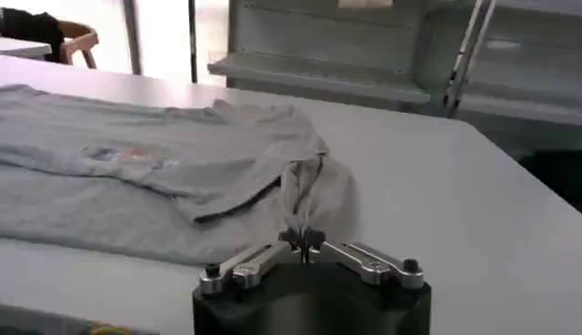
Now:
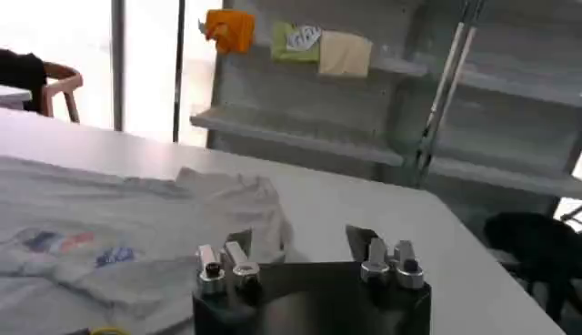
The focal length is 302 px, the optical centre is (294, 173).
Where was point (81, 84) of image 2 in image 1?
[97, 41]
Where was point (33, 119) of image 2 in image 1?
[61, 67]
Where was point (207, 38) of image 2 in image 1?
out of view
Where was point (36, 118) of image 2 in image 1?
[63, 67]
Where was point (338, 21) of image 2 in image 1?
out of view
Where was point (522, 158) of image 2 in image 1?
[564, 91]
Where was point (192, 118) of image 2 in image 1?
[210, 66]
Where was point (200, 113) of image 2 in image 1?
[217, 61]
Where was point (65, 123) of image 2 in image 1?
[90, 69]
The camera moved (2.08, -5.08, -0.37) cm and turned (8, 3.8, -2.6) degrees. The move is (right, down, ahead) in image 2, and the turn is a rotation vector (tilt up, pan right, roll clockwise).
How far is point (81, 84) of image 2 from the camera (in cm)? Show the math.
Match in image 1: (97, 41)
Lens distortion: small
Corrected for the turn = (97, 41) rotated by (-8, -3.8, 2.6) degrees = (84, 75)
Parallax in y = 75 − 84 = -9 px, too small to triangulate
Depth ≈ 161.2 cm
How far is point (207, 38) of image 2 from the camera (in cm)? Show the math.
Match in image 1: out of view, so can't triangulate
Depth ≈ 115.6 cm
